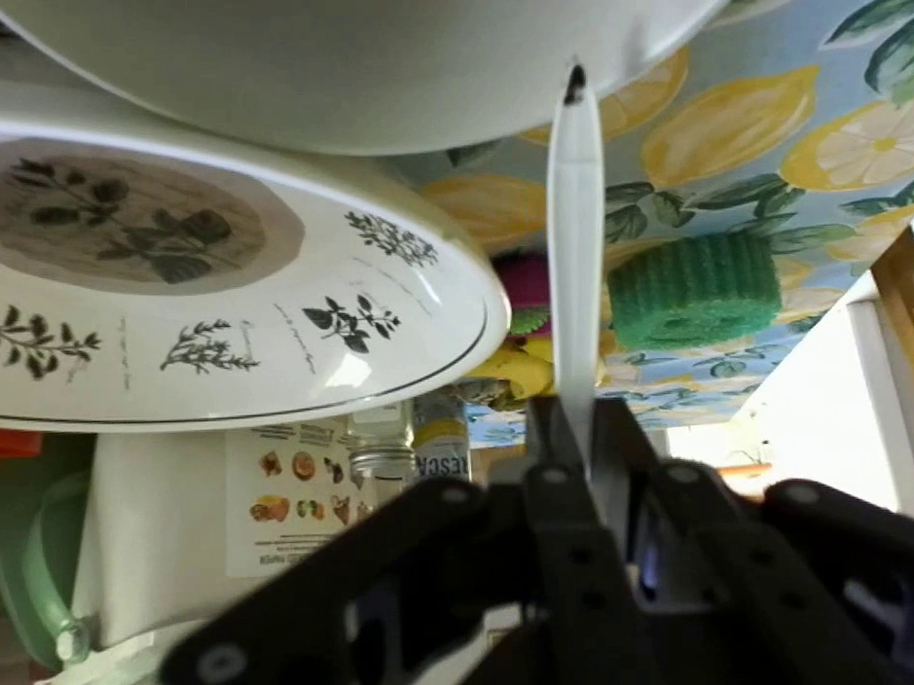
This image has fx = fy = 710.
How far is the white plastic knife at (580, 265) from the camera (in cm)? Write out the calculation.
Actual size ≈ 1.1 cm
Opposite edges: (548, 265), (602, 265)
Size in pixels = 602 − 548 = 54 px
Depth = focal length × actual size / size in pixels = 710 × 1.1 / 54 = 14.5 cm
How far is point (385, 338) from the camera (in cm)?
36.2
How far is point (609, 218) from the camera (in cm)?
35.7
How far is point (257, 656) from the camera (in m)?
0.083
